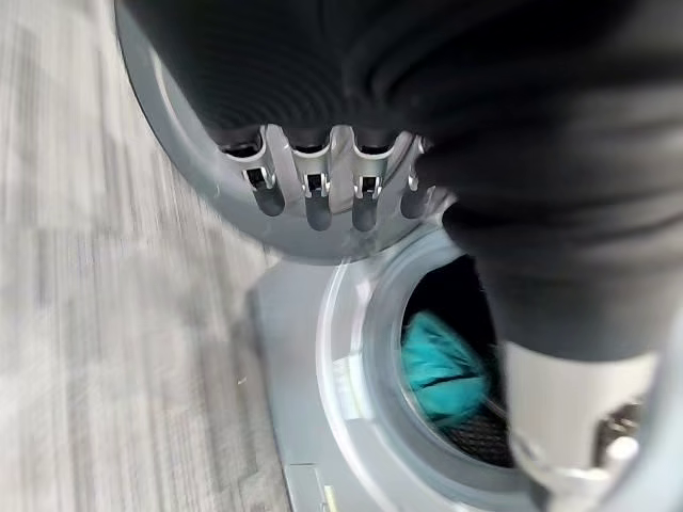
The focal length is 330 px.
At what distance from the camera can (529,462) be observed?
0.087 meters

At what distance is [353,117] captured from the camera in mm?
75

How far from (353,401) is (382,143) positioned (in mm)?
465

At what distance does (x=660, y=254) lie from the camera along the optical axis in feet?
0.180

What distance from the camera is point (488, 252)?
6.7 centimetres

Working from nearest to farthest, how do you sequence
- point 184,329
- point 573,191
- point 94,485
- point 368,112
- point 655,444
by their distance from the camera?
point 573,191 < point 368,112 < point 655,444 < point 94,485 < point 184,329

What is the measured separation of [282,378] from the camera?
593mm

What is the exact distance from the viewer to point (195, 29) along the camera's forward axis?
0.057 m

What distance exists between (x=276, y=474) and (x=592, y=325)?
0.599 meters

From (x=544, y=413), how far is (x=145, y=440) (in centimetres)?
53.9

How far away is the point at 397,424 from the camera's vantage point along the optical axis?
468mm

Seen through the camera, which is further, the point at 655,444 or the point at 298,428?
the point at 298,428

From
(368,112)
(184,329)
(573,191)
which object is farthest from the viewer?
(184,329)

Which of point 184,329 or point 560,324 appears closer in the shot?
point 560,324

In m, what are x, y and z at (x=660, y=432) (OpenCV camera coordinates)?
(0.261, 0.132, 0.278)

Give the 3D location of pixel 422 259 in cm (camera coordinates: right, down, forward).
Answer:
(10.2, -2.2, 46.7)

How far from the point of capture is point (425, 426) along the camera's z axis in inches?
17.84

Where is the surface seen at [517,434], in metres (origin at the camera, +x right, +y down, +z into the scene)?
(0.044, 0.042, 0.087)

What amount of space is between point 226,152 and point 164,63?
43 millimetres

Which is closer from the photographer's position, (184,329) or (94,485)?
(94,485)

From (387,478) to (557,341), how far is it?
0.471 m

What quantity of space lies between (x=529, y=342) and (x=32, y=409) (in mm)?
555

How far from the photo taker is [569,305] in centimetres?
6.4
